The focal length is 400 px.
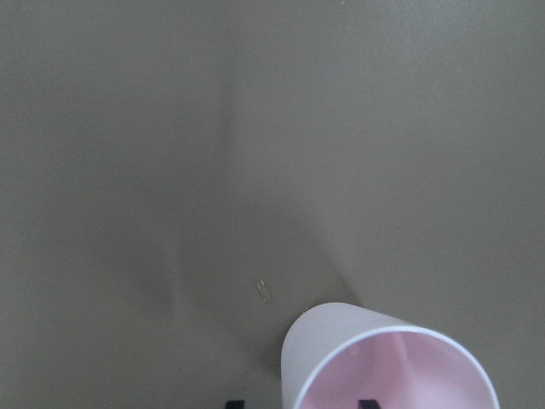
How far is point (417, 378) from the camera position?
19.1cm

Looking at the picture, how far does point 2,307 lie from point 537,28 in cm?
33.4

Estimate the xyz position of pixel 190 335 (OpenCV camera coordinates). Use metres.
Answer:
(-0.043, 0.067, 0.207)

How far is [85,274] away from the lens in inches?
7.94

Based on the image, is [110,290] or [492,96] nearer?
[110,290]

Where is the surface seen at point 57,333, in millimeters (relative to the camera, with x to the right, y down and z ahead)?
(-109, 64, 199)

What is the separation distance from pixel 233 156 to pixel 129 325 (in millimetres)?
103

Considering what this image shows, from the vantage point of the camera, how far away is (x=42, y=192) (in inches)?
7.86

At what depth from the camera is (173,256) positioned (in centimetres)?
20.7

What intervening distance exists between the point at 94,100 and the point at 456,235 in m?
0.210

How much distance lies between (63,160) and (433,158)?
0.199 metres

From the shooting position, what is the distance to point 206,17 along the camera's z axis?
211 mm

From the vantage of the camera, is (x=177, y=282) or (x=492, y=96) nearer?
(x=177, y=282)

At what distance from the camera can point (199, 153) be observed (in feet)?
0.687

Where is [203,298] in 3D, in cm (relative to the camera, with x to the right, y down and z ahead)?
(-3.7, 4.8, 20.9)

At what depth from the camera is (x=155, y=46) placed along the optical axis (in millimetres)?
207

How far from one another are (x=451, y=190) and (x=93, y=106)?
20.0 cm

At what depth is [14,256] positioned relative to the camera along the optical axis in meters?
0.197

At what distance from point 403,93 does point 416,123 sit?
0.061 ft

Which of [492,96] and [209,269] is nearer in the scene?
[209,269]

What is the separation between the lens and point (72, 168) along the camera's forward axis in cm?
20.2
